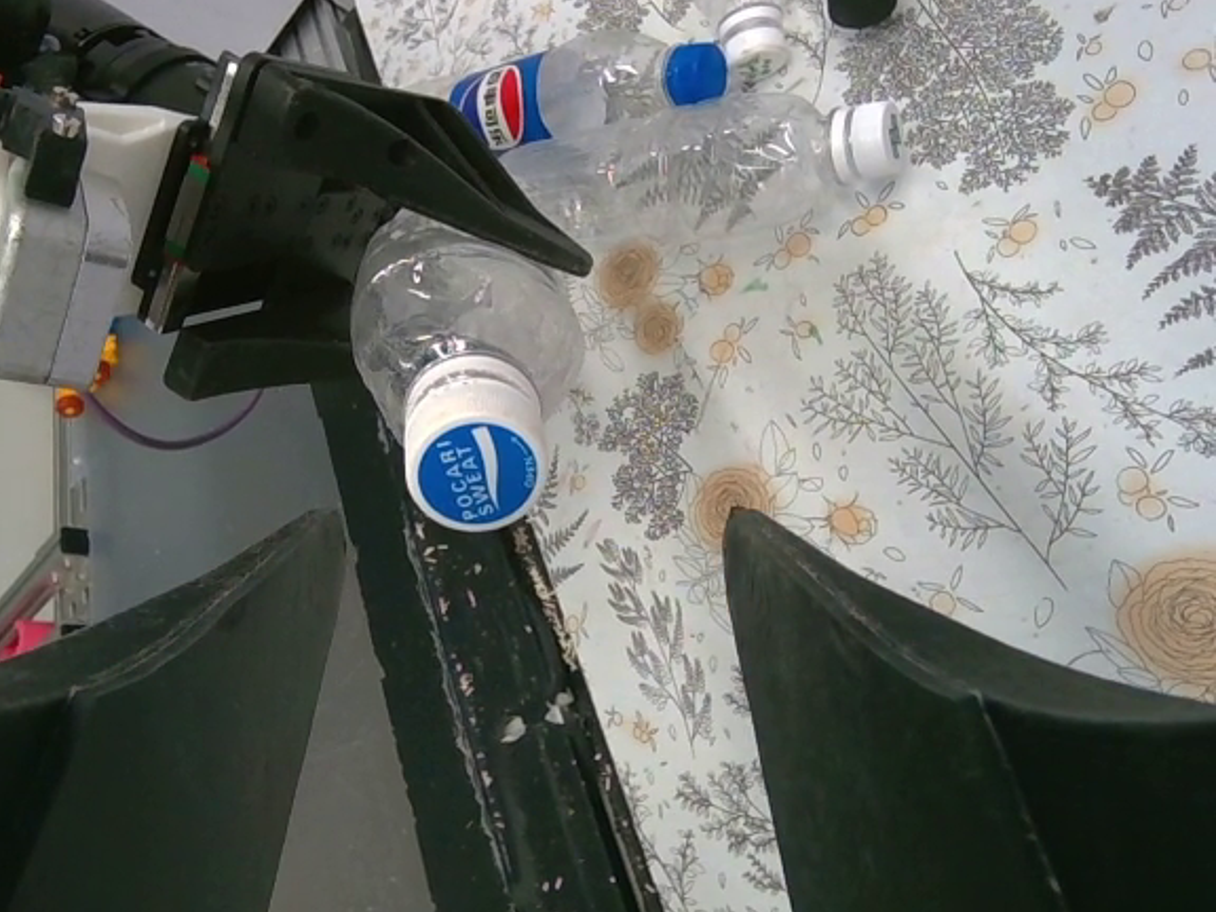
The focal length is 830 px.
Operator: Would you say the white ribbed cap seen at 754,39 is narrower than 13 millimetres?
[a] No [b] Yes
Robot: a
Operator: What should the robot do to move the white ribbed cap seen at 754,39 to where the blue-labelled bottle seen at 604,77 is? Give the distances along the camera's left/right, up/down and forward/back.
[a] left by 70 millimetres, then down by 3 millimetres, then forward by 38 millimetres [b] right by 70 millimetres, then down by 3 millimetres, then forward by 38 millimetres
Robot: a
